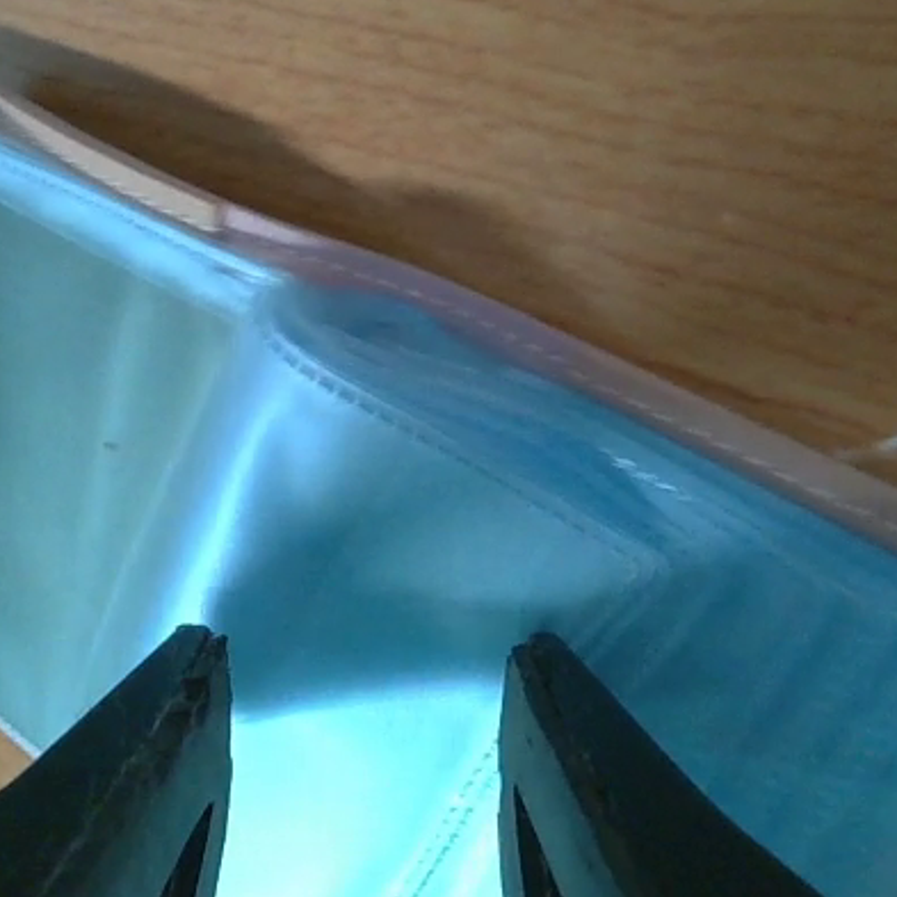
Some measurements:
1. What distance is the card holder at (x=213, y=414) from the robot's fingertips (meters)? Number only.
0.035
